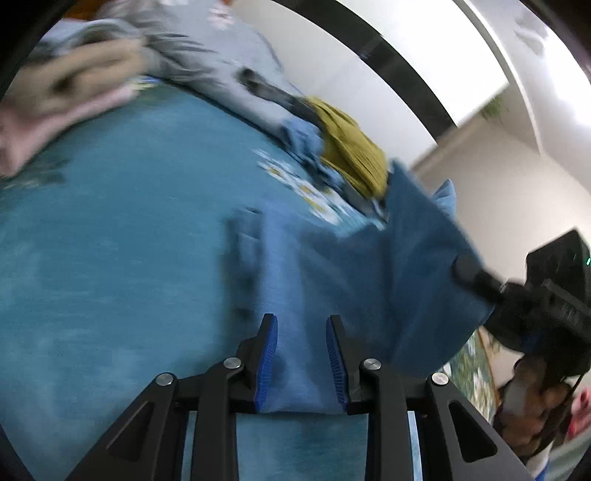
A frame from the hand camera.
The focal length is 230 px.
Does the gap between the lens and the point at column 318, row 200 exceed 50 cm? Reply YES or NO.
Answer: NO
Compute the depth difference, the point at column 256, row 81 minus the point at column 140, row 169. Measure in centimeters. A rough figure will do.
Answer: 20 cm
State how much farther from the camera the teal bedspread seen at column 111, row 240 is than the point at column 350, row 374. Measure in centimeters. A rough figure will do.
Answer: 5 cm
i need the depth for the point at column 251, row 105
Measure in centimeters. A rough figure will do.
Answer: 38 cm
depth of the point at column 468, row 205
Measure in centimeters. A rough figure will do.
Answer: 204 cm
